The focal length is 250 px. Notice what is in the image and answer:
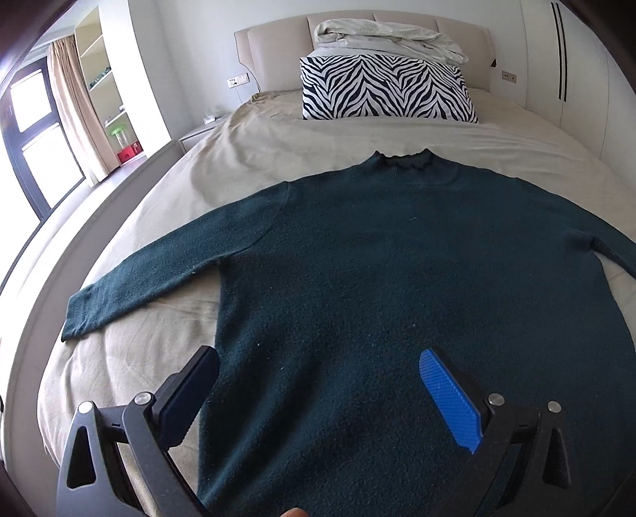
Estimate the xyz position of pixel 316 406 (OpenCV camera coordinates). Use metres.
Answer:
(-0.001, 0.092, 0.154)

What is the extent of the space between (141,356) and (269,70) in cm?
197.3

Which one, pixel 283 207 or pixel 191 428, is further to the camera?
pixel 283 207

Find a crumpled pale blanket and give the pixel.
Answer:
(381,38)

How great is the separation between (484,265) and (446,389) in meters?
0.185

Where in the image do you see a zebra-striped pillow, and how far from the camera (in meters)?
(385, 89), 0.590 meters

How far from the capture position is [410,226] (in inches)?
10.08

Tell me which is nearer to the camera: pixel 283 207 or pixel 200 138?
pixel 283 207

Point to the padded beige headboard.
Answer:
(274, 47)

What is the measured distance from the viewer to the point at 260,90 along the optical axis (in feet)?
4.759

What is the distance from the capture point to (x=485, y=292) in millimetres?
187

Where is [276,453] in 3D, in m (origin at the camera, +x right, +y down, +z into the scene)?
(-0.028, 0.122, 0.132)

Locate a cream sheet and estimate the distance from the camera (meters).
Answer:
(254, 131), 0.670 meters

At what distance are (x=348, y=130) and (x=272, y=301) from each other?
20.11 inches

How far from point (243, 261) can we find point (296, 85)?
175.4cm

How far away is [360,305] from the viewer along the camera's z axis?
20.4 centimetres

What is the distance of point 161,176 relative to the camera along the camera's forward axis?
4.462 feet

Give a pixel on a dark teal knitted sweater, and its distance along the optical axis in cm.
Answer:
(398, 278), 21.5 cm

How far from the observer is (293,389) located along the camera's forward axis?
0.541ft

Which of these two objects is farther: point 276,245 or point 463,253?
point 276,245

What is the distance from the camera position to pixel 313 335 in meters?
0.193

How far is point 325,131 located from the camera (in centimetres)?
55.0
